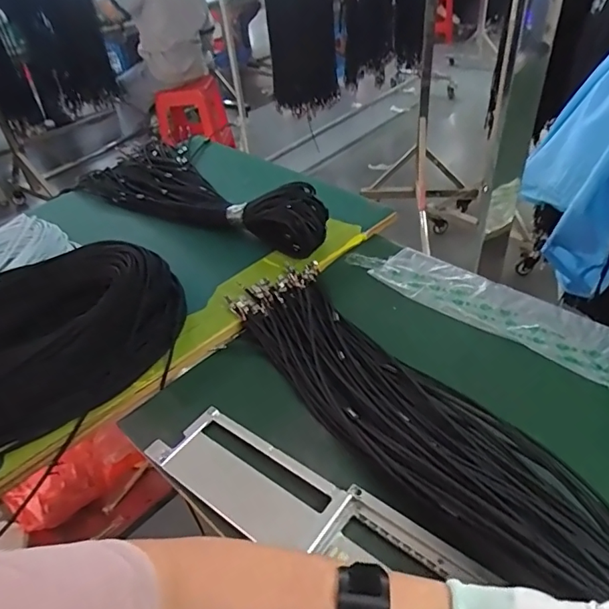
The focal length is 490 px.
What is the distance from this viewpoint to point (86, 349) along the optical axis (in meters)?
0.622

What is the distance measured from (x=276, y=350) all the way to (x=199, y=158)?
1.979 ft

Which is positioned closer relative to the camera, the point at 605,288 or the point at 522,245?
the point at 605,288

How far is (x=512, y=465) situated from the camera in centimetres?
44.6

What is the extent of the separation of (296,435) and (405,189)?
1787 millimetres

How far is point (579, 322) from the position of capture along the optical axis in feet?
2.054

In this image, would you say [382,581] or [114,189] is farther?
[114,189]

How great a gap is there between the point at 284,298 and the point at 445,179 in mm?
1825

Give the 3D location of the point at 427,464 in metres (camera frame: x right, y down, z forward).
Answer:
(0.116, 0.150, 0.465)

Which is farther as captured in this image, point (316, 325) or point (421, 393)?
point (316, 325)

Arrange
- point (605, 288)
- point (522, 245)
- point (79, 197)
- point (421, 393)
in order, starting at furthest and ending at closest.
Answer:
point (522, 245) → point (79, 197) → point (605, 288) → point (421, 393)

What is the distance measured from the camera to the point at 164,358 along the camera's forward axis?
0.632 metres

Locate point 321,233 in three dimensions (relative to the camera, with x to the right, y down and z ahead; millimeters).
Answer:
(26, -110, 761)

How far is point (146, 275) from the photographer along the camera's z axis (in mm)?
657

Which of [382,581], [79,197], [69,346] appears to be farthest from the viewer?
[79,197]

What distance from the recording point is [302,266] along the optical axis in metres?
0.748

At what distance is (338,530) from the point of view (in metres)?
0.461

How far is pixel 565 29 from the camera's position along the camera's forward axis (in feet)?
6.513

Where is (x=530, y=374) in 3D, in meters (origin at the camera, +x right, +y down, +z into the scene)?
(0.278, 0.086, 0.609)

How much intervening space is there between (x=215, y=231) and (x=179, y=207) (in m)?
0.084

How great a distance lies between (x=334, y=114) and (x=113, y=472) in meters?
2.394

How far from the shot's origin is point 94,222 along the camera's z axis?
3.232 feet

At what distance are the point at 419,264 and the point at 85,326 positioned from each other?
0.479 metres
